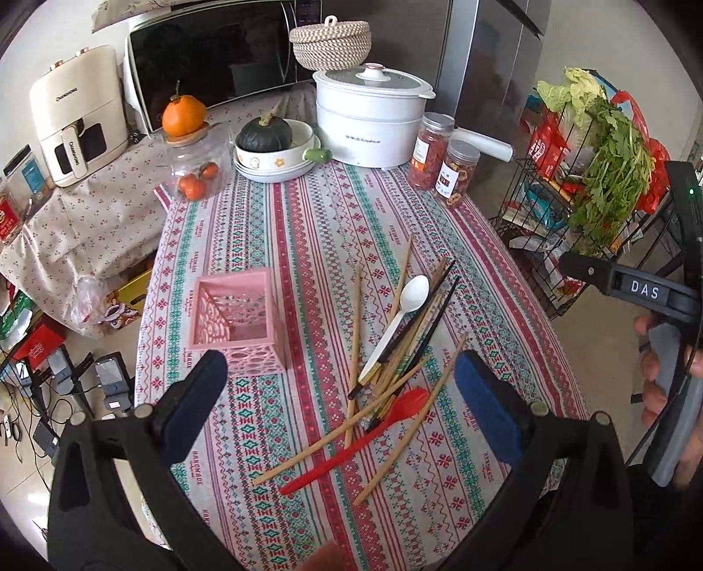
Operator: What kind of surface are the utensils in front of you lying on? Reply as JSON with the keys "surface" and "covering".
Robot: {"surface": "table", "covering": "patterned cloth"}
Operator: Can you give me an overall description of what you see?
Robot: I see a kitchen-like area, with spoons and chopsticks scattered in front of my gripper and a pink openwork holder to their left. Further back are jars, bowls, a lidded pot and other kitchen items. A wire rack holding leafy greens and red bags stands on the right, and some devices and cables are on the left.
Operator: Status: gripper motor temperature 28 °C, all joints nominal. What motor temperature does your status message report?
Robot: 28 °C
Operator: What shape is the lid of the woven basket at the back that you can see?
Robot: The woven basket's lid is round.
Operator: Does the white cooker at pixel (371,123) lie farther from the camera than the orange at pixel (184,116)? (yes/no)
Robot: Yes
